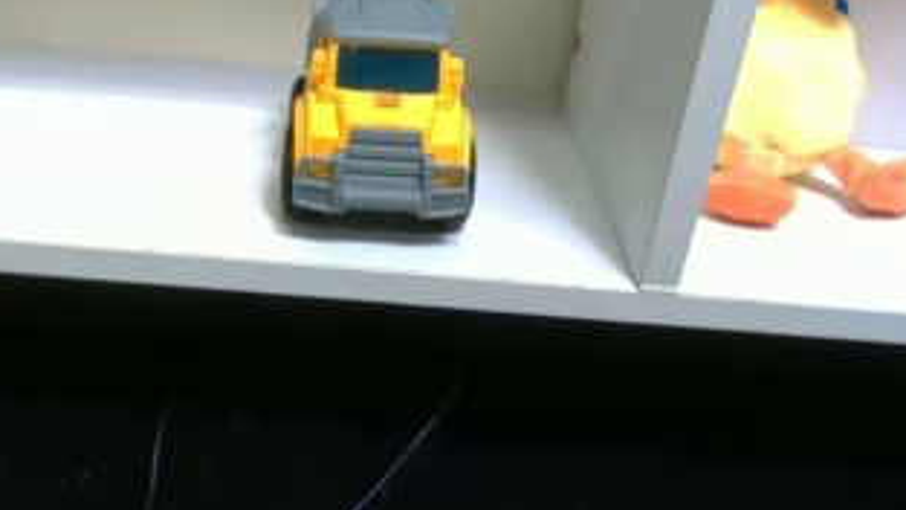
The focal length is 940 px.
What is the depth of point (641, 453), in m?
0.376
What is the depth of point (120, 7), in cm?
43.7
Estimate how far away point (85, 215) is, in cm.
31.0
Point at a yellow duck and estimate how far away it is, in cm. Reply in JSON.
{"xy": [800, 94], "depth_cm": 34.2}
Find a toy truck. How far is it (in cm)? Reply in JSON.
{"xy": [380, 126], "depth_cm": 28.1}
